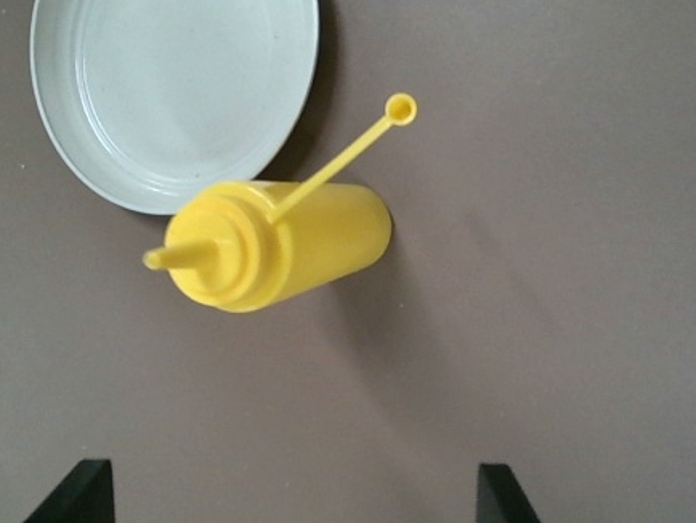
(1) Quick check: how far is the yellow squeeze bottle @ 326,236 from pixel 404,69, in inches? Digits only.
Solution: 5.1
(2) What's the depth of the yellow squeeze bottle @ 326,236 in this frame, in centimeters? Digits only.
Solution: 25.4
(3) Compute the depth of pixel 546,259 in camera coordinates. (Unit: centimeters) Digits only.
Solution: 31.8
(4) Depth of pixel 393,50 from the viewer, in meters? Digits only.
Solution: 0.335
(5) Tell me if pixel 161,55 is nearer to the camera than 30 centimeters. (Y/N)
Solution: N
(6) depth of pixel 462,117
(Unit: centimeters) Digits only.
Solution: 32.6
